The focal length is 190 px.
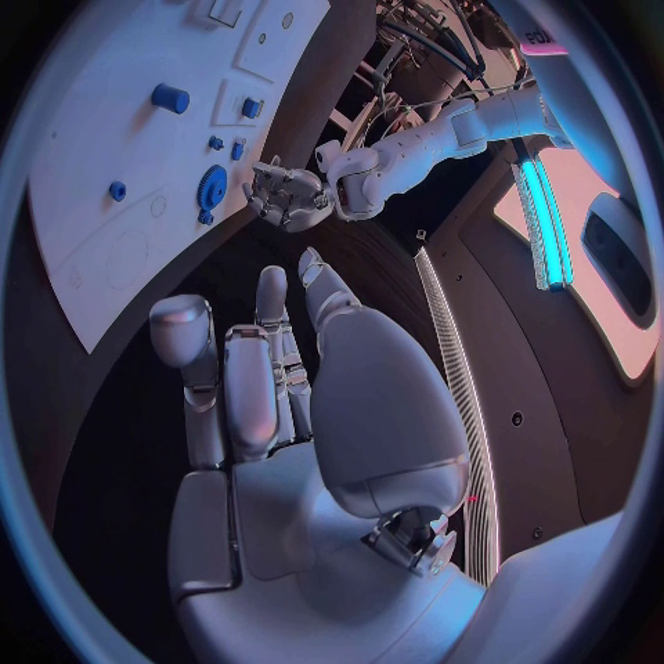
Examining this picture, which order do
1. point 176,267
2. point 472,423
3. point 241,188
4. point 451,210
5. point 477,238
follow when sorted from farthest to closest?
1. point 451,210
2. point 477,238
3. point 472,423
4. point 241,188
5. point 176,267

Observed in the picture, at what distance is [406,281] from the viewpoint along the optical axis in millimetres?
2052

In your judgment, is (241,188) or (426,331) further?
(426,331)

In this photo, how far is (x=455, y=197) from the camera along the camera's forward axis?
2202 mm

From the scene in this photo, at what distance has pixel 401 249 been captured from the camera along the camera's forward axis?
2.631 meters

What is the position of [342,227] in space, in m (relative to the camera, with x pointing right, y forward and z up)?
(0.152, 1.710, 0.817)

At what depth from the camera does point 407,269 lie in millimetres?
2315

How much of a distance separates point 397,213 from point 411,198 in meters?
0.289

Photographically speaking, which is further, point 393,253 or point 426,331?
point 393,253

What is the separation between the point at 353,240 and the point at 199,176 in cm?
168.0

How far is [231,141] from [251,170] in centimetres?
11.3

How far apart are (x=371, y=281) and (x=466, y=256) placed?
140.3cm

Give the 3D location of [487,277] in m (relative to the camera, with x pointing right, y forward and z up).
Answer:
(1.648, 1.461, 0.449)

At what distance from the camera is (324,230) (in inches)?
57.17

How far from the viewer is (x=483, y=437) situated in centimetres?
97.6

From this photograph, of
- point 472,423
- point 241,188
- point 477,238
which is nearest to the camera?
point 241,188

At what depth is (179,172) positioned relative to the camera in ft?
0.495

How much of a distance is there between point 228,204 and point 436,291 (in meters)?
2.410

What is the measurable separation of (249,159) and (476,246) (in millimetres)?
2467

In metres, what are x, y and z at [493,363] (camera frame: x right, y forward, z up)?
(1.361, 1.159, -0.205)

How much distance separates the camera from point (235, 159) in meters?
0.235

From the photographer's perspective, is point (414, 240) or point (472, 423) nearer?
point (472, 423)

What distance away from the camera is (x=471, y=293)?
160.4 centimetres
